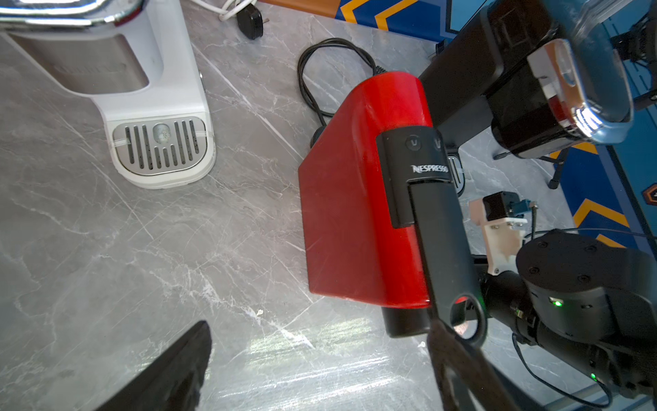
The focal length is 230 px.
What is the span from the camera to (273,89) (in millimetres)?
390

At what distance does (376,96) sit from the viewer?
0.19 meters

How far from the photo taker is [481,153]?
1.641 ft

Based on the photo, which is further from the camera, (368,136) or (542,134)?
(542,134)

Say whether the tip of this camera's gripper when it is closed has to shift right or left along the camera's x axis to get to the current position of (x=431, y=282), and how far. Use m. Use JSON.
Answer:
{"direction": "right", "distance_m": 0.072}

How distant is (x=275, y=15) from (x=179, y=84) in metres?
0.27

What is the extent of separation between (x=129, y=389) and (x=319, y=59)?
485mm

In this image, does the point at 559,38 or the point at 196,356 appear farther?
the point at 559,38

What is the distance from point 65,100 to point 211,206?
0.723 ft

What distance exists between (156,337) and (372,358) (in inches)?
10.67

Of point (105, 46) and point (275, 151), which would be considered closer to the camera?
point (105, 46)

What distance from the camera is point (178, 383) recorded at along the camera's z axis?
0.240 feet

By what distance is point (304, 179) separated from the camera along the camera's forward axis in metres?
0.33

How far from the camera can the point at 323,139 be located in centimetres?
26.6

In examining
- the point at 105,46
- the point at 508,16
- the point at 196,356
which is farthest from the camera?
the point at 508,16

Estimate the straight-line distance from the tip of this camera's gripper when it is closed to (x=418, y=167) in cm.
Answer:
12.9

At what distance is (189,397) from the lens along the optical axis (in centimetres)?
7.9

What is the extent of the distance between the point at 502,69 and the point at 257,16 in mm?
356

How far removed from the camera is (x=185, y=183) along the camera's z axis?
1.003 feet

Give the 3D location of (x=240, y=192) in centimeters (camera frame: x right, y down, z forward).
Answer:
(-11.5, -1.3, 32.7)

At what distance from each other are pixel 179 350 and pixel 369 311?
1.003ft

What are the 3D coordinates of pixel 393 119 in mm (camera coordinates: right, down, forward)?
(59, -62, 186)

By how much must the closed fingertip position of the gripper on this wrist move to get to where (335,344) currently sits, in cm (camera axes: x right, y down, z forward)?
(1.9, 13.0, 21.6)

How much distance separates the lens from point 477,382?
0.07 m

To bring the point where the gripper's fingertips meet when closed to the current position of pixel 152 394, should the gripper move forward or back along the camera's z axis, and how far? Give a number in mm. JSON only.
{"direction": "back", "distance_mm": 34}

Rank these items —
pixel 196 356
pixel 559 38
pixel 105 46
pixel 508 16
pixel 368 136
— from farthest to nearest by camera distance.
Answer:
pixel 508 16 → pixel 559 38 → pixel 368 136 → pixel 105 46 → pixel 196 356

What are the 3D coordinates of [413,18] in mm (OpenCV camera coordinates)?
(215, -397, 531)
